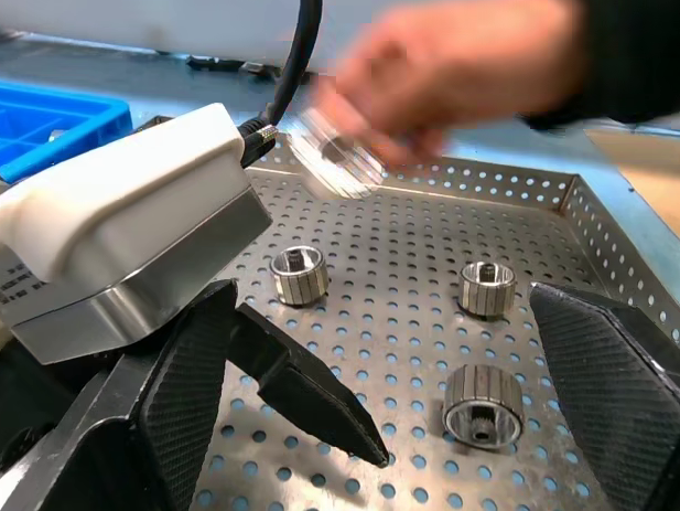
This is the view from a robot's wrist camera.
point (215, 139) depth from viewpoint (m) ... 0.086
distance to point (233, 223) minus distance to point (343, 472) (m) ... -0.088
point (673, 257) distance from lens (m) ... 0.346
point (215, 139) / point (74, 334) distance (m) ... 0.045
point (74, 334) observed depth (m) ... 0.076
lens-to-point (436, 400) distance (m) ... 0.214
